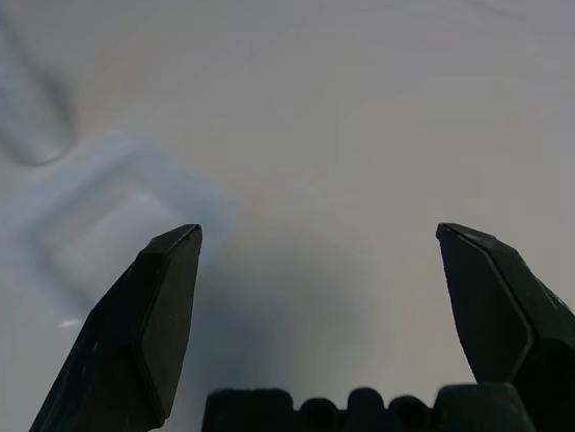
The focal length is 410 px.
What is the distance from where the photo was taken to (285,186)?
0.995 feet

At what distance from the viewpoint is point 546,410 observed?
0.078 metres

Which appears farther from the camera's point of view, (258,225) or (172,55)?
(172,55)

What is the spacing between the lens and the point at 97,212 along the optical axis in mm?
288

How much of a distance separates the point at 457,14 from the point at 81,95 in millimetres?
398

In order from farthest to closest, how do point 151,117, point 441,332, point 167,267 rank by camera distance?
point 151,117
point 441,332
point 167,267

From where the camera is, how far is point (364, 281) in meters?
0.253

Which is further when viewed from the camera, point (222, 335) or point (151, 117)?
point (151, 117)

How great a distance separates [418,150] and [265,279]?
162 mm

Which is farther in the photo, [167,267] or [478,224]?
[478,224]

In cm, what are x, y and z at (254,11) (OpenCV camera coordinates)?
(-3.8, -23.3, 46.5)

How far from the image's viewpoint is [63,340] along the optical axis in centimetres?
23.7

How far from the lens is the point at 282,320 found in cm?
24.0

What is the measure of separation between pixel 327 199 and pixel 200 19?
0.974 feet

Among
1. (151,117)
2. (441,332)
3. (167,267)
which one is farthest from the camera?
(151,117)

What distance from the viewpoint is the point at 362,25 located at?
438 millimetres

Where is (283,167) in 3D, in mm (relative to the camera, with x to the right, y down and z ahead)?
(-4, -37, 316)

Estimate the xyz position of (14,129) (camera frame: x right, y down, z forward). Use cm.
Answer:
(-20.0, -6.3, 29.7)

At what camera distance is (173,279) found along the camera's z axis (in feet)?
0.325

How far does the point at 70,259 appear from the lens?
0.887 feet

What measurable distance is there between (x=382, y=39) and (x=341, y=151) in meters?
0.170

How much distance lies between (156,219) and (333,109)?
0.176 m

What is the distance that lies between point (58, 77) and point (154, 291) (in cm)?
40.3
